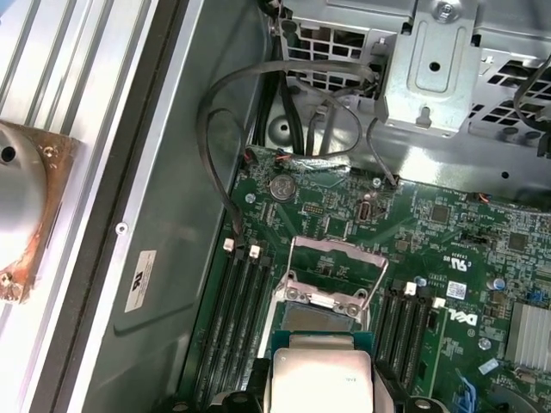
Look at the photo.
Q1. distance from camera to pixel x=203, y=285 in centimetres? A rough figure will do. Number only.
A1. 27

Q2. At what distance from the camera does pixel x=3, y=77 appear in centimetres? A rough figure will do. Number only.
A2. 34

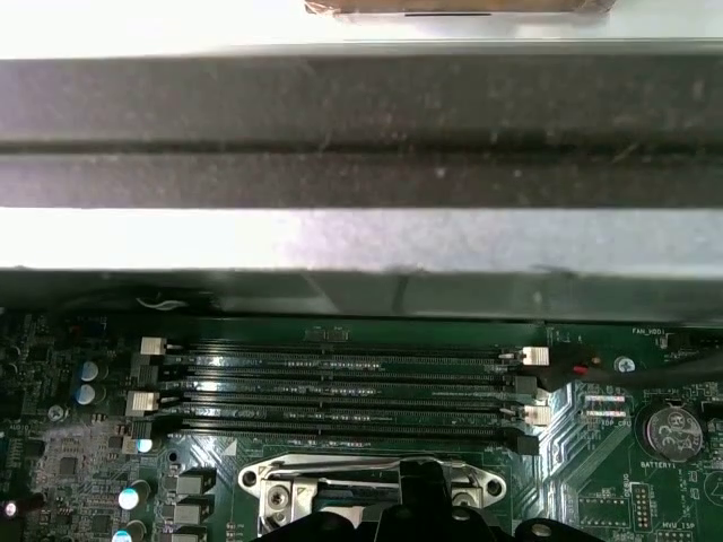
Q3. distance from camera to pixel x=324, y=431 in centimetres? A rough figure will do. Number only.
A3. 17

Q4. At what distance from the camera does pixel x=644, y=391 appear in centimetres? A rough figure will do. Number only.
A4. 17

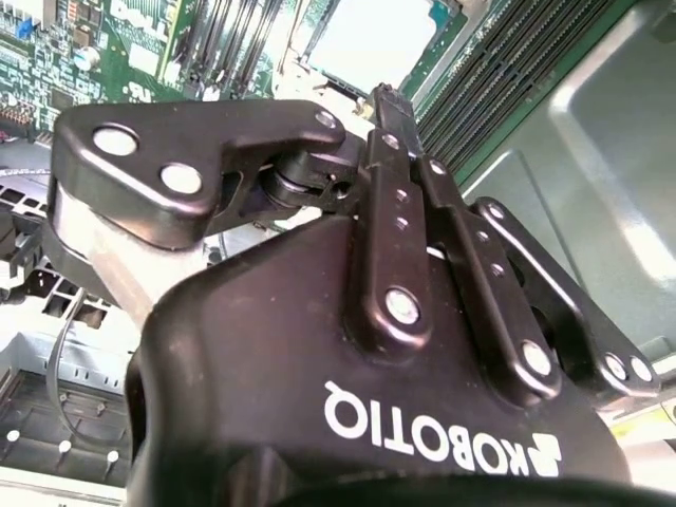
Q5. distance from camera to pixel x=263, y=470 in centimetres? A rough figure will do. Number only.
A5. 4

Q6. At what distance from the camera does pixel x=82, y=43 appear in centimetres? A rough figure will do. Number only.
A6. 20

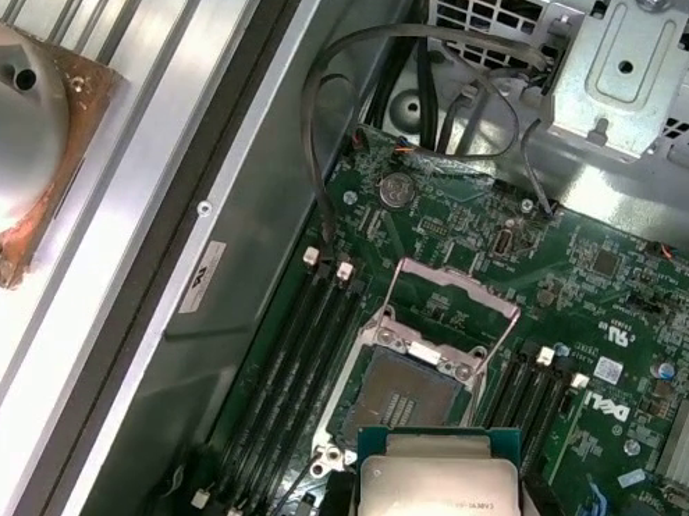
Q7. distance from camera to pixel x=405, y=374 in centimetres? A rough figure will do. Number only.
A7. 31

Q8. At what distance from the camera does pixel x=400, y=142 appear in centimetres? A rough figure will do. Number only.
A8. 31

